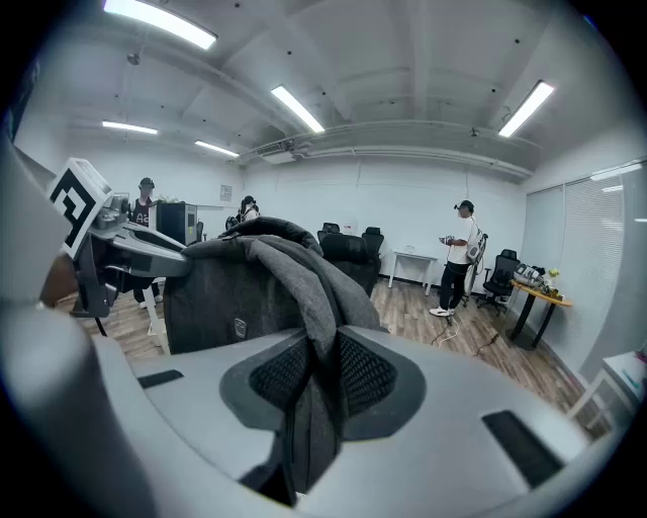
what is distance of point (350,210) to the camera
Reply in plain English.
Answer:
The distance between the lens and point (350,210) is 359 cm.
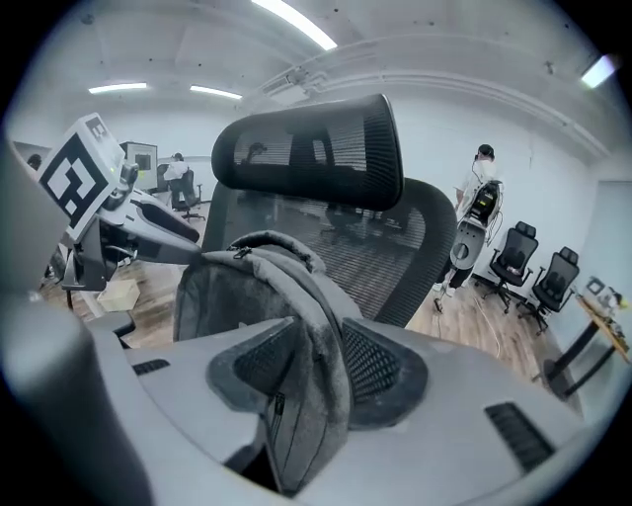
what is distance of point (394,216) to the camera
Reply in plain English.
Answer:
The distance between the lens and point (394,216) is 21 cm.
